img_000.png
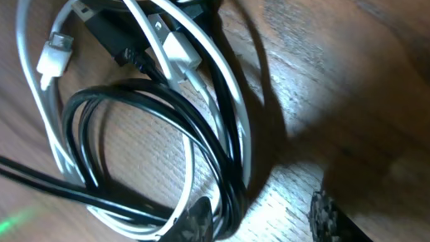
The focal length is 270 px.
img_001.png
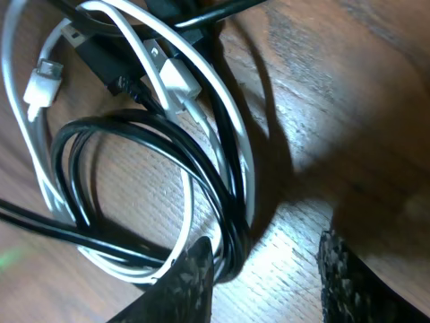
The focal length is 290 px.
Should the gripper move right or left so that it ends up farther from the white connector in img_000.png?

Right

